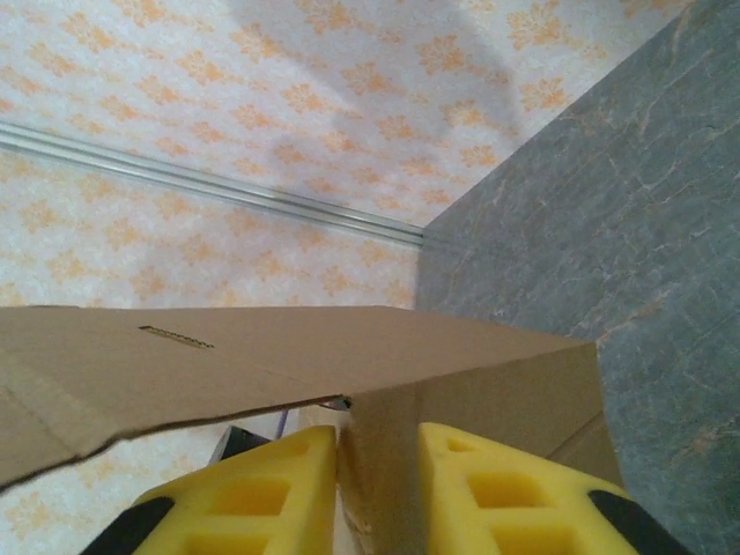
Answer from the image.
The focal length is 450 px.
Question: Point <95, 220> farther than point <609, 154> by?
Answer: Roughly 32cm.

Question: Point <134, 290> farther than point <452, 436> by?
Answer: Roughly 65cm.

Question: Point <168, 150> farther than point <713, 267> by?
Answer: Roughly 43cm.

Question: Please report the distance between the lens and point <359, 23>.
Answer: Roughly 44cm.

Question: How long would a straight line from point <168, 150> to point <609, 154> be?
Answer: Roughly 65cm.

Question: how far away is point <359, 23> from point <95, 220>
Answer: Roughly 56cm.

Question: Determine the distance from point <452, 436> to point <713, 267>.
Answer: Roughly 31cm.

